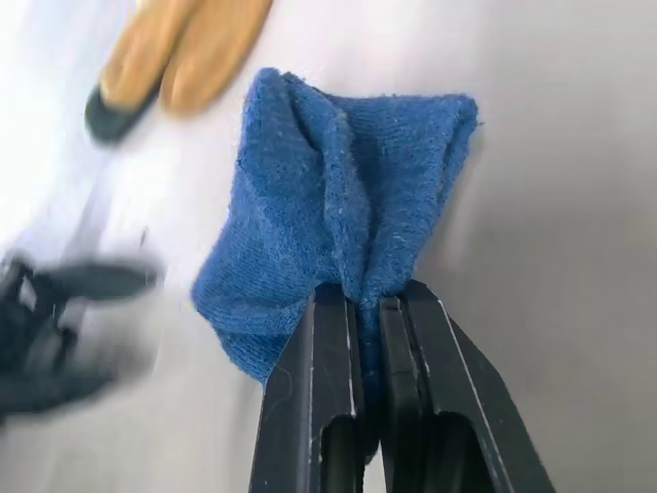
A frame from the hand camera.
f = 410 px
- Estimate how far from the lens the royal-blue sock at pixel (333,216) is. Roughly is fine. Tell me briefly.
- The camera is 9 cm from the royal-blue sock at pixel (333,216).
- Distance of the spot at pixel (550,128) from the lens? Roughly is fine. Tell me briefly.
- Roughly 12 cm.
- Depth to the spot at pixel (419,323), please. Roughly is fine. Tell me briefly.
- 7 cm or so.
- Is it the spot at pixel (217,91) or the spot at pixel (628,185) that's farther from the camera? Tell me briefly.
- Probably the spot at pixel (217,91).
